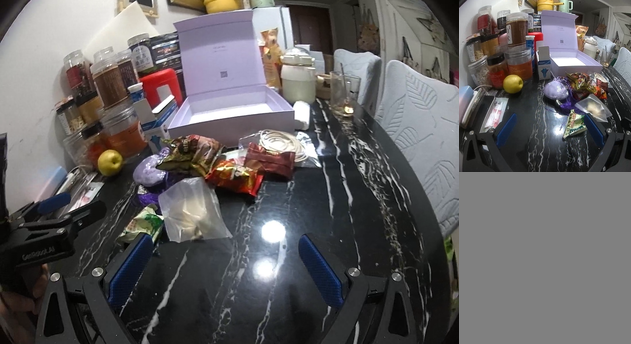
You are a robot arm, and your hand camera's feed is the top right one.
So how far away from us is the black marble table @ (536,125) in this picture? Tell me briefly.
16.0 cm.
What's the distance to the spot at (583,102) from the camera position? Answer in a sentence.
I'd estimate 17.6 cm.
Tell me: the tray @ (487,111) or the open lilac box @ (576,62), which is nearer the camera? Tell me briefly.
Going with the tray.
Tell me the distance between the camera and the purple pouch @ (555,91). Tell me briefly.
Roughly 19.7 cm.
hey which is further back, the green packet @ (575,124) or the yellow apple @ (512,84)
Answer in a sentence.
The yellow apple is further away.
